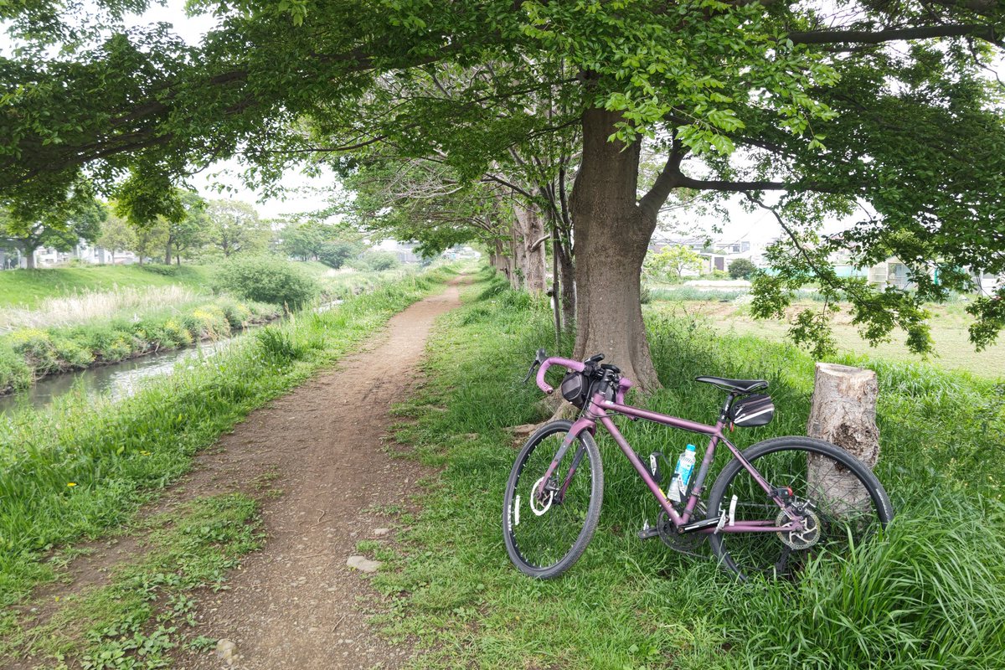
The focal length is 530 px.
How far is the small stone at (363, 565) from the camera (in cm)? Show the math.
Opposite edges: (347, 558), (378, 568)
Physical size ≈ 21.4 cm
Apparent size = √((378 − 347)² + (568 − 558)²) = 33 px
Distance = focal length × physical size / apparent size = 530 × 21.4 / 33 = 343.7 cm
